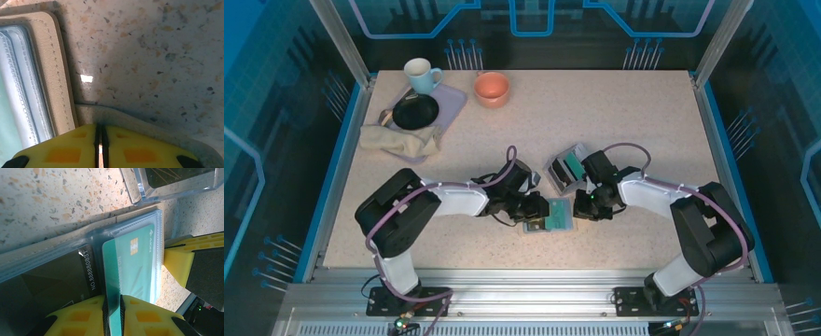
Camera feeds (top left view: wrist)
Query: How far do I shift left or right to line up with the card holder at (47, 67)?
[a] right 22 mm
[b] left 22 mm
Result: [b] left 22 mm
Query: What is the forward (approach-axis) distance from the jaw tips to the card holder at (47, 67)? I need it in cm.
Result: 0.5 cm
